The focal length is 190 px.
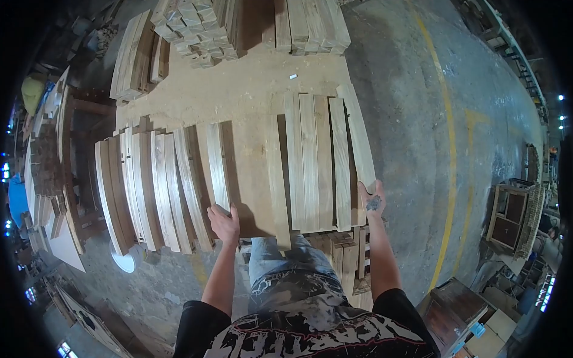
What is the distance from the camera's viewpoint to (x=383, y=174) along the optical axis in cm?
129.5

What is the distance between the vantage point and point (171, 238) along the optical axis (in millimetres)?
588

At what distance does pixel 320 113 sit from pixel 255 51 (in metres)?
0.35

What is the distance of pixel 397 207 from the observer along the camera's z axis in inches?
52.41

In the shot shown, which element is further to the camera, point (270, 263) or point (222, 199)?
point (270, 263)

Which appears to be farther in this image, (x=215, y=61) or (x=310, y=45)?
(x=215, y=61)

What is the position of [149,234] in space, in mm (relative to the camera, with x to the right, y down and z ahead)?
(-516, 204, 536)

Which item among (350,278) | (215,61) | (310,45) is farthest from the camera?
(350,278)

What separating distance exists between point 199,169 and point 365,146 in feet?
1.88

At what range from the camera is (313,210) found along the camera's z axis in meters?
0.59

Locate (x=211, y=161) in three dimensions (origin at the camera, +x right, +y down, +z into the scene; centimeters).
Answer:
(-24.1, -5.8, 56.6)

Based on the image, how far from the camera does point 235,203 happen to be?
0.63m

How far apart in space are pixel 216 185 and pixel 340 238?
88.6cm

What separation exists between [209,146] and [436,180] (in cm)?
181.1

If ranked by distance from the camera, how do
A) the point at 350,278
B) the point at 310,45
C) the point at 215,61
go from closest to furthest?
the point at 310,45
the point at 215,61
the point at 350,278

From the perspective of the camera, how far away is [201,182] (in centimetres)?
61.1

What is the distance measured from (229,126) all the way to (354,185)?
46.8 cm

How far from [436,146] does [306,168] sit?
1.51 metres

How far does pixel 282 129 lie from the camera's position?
576 millimetres

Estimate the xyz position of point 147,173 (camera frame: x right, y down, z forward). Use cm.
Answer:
(-51.3, -2.4, 54.7)

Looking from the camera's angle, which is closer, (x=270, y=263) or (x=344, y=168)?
(x=344, y=168)

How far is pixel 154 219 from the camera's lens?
1.867 feet

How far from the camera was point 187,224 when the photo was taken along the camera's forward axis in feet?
2.00
